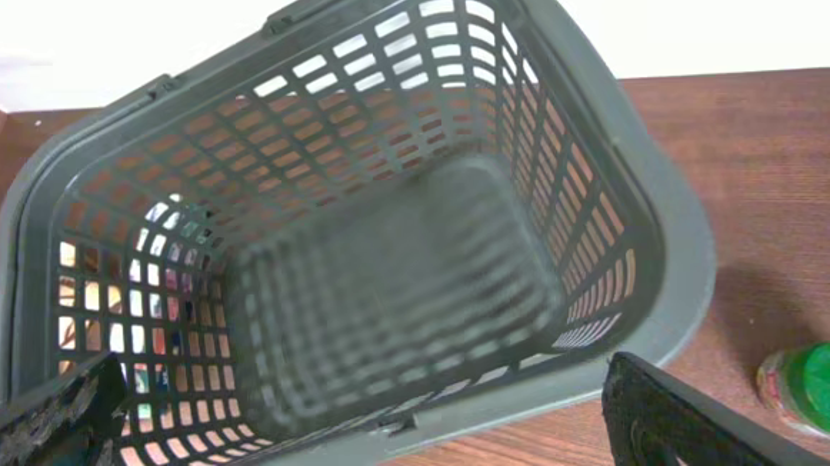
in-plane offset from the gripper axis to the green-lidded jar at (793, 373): right: 0.31m, then down: 0.18m
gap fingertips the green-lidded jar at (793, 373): 0.40m
